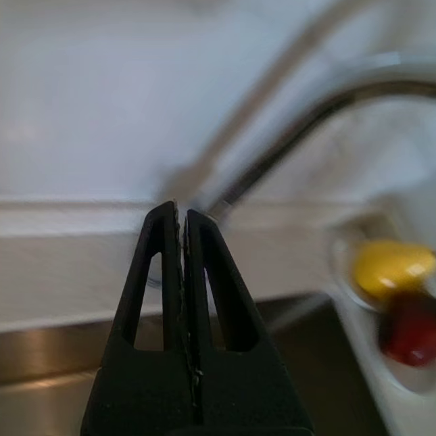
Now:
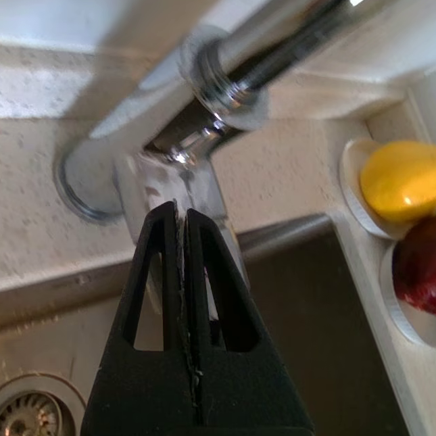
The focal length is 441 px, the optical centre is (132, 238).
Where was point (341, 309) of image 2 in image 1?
[344, 364]
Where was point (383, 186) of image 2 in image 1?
[365, 271]
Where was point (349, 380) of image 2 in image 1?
[356, 423]
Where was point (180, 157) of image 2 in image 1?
hidden
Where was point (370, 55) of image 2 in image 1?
[337, 186]
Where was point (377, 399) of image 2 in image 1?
out of view
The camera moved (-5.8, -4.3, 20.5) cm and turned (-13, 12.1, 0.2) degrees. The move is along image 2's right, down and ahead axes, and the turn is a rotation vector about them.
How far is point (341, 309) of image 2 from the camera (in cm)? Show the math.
Match in image 1: (344, 364)
Lens distortion: small
Without the rotation = (344, 364) rotated by (13, -12.1, -0.2) degrees = (233, 255)
Parallax in x = 233 - 341 = -108 px
Pixels from centre = 233 - 132 = 101 px
Depth = (focal length * move right - pixels from centre * move ahead) / parallax = (441 * (-5.8) - 101 * 20.5) / (-108) = (-2557.8 - 2070.5) / (-108) = -4628.3 / (-108) = 42.9 cm
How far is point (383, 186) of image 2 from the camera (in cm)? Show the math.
Match in image 1: (365, 271)
Lens distortion: small
Without the rotation = (365, 271) rotated by (13, -12.1, -0.2) degrees = (257, 171)
Parallax in x = 257 - 383 = -126 px
Pixels from centre = 257 - 132 = 125 px
Depth = (focal length * move right - pixels from centre * move ahead) / parallax = (441 * (-5.8) - 125 * 20.5) / (-126) = (-2557.8 - 2562.5) / (-126) = -5120.3 / (-126) = 40.6 cm
